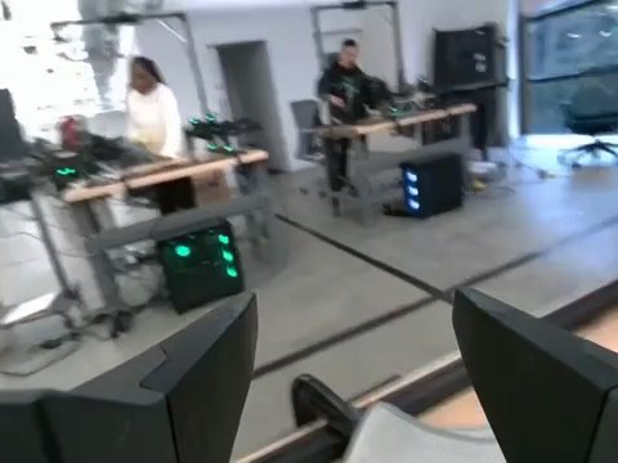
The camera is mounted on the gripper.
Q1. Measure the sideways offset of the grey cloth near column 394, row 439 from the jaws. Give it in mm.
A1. Right: 45 millimetres.

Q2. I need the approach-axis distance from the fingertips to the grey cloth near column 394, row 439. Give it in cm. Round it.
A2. Approx. 13 centimetres.

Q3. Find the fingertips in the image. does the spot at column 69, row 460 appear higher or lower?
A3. Lower.

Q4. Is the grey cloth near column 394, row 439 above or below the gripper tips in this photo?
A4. Below.

